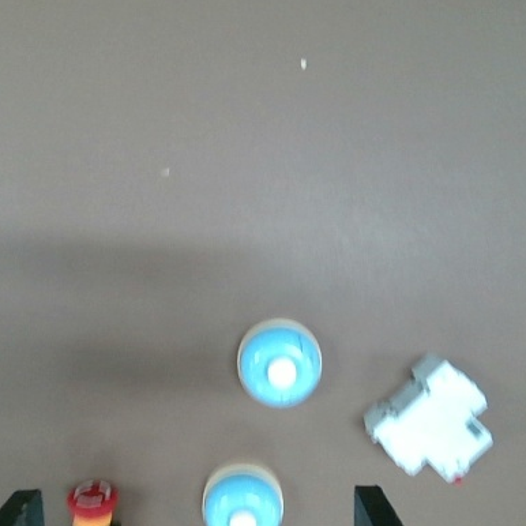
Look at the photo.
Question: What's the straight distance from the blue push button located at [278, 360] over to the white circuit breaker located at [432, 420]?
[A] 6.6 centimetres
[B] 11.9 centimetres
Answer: B

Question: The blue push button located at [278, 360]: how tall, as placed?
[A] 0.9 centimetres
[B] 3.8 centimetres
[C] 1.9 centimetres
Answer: B

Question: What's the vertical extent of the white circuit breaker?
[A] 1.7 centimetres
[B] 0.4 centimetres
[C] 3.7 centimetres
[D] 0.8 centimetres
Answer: C

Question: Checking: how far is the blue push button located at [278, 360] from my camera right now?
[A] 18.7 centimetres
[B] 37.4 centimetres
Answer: B

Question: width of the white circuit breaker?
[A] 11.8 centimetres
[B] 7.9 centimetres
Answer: B

